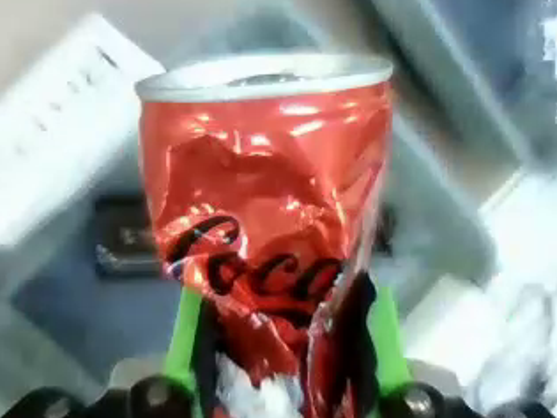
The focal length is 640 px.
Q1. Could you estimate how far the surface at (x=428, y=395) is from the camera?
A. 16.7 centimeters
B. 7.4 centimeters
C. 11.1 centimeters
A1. C.

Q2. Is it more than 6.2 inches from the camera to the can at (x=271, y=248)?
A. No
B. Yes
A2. A.

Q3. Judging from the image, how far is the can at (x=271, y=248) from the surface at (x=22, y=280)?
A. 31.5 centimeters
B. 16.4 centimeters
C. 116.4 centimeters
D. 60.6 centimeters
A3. A.

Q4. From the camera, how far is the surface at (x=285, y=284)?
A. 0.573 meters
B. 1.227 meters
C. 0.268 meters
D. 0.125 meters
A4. D.

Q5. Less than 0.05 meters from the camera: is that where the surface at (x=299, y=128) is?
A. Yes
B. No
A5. B.

